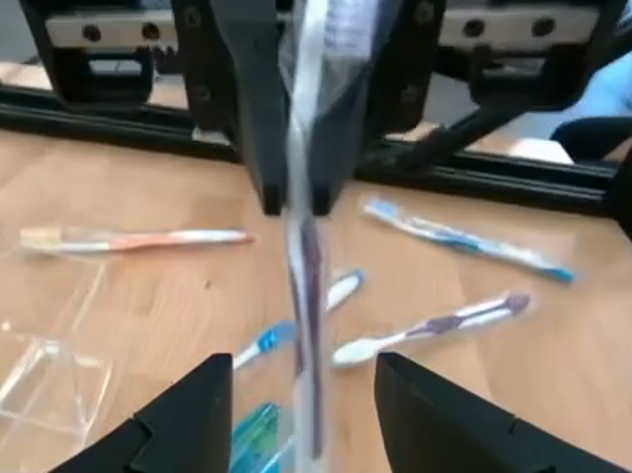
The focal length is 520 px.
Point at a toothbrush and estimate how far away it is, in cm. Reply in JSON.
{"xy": [383, 210], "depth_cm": 48.1}
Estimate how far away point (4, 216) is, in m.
0.43
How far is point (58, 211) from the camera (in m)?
0.44
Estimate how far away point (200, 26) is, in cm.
14.8
